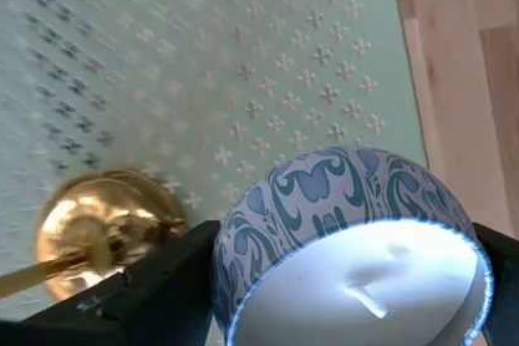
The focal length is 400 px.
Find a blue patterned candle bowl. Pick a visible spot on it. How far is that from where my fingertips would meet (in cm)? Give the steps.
Where the fingertips would meet: pixel (345, 249), depth ~ 11.0 cm
Blue patterned candle bowl: pixel (352, 275), depth ~ 9.0 cm
Ahead = object depth - fingertip depth = 9.0 - 11.0 = -2.0 cm
Right of the fingertips ~ 0.0 cm
Down from the fingertips ~ 0.2 cm
Straight-line distance = sqrt(ahead**2 + right**2 + down**2) = sqrt((-2.0)**2 + 0.0**2 + 0.2**2) = 2.0 cm
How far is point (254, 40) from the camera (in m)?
0.167
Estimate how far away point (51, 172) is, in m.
0.175
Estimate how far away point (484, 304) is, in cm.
8.9
